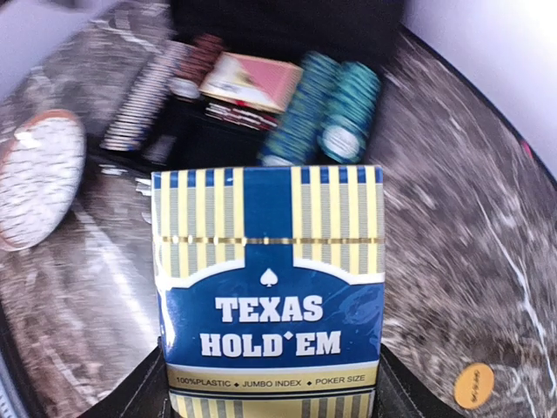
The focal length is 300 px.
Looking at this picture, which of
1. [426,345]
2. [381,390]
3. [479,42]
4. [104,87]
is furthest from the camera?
[104,87]

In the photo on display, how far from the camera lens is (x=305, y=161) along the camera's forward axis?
27.5 centimetres

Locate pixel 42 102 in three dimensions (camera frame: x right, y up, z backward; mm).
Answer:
(-406, 191, -400)

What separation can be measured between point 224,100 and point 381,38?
18.9 centimetres

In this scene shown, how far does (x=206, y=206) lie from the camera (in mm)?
79

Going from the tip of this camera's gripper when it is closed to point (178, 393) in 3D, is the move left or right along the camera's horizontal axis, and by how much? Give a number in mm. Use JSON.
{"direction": "left", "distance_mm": 28}

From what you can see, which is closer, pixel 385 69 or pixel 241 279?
pixel 241 279

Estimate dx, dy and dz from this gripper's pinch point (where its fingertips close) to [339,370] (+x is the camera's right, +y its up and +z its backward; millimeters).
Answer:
(19, 6, 18)

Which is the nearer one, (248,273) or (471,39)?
(248,273)

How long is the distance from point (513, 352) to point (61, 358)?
0.52 m

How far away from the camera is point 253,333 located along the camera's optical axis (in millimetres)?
77

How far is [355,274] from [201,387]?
2.19 inches

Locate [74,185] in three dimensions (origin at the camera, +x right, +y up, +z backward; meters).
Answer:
(-0.232, 0.028, -0.301)

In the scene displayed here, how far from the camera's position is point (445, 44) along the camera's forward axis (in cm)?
32.0

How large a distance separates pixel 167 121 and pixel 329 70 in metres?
0.19

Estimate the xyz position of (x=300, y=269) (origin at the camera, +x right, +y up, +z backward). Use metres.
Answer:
(0.008, -0.016, -0.078)

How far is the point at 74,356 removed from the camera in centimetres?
27.4

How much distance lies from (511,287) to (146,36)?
61.2 centimetres

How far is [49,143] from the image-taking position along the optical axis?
35.1cm

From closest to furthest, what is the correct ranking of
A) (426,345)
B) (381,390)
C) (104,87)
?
1. (381,390)
2. (426,345)
3. (104,87)

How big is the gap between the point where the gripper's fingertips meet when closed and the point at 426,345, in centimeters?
22.5

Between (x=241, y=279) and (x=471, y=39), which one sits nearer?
(x=241, y=279)

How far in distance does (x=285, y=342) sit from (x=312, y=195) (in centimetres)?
4.1

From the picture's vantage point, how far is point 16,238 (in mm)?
300

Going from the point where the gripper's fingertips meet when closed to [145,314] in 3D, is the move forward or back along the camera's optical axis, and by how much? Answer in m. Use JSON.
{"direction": "forward", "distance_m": 0.188}

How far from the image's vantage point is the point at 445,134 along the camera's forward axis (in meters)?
0.30

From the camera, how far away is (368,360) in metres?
0.08
